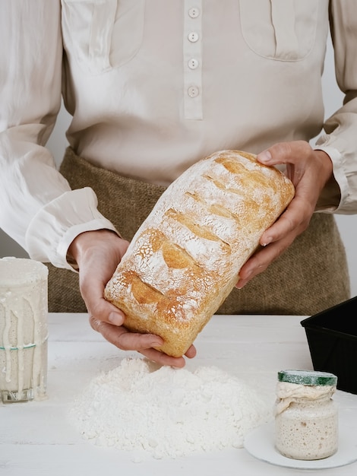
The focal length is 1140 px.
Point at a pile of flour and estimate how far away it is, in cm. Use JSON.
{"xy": [167, 410], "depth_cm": 114.7}
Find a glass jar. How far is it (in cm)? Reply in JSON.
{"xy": [306, 414], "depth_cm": 106.4}
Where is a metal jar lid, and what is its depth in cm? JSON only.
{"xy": [308, 377], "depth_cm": 106.5}
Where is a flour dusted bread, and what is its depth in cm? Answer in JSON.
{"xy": [197, 246], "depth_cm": 122.3}
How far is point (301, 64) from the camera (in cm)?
157.6
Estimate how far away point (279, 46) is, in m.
1.545
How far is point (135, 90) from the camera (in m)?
1.548
